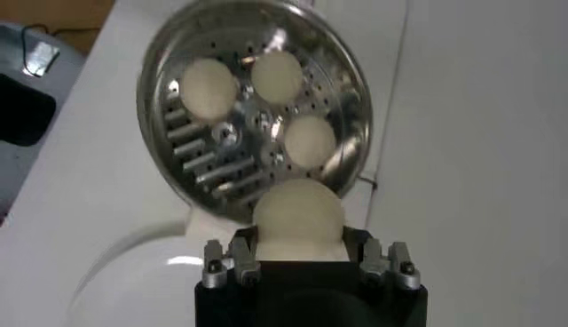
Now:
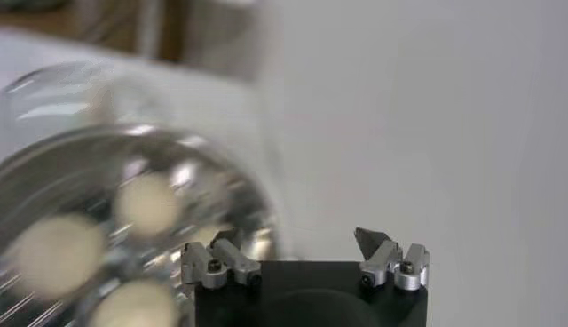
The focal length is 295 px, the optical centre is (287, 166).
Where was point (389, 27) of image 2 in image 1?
out of view
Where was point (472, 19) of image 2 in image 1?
out of view
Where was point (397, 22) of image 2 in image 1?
out of view
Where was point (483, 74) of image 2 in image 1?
out of view
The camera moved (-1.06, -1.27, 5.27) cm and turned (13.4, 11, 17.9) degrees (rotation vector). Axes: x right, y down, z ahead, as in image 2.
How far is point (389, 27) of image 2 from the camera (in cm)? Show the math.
Same point in image 1: out of view, so can't triangulate
Depth: about 50.8 cm
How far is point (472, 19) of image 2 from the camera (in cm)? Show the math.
Same point in image 1: out of view, so can't triangulate
Depth: about 37.6 cm
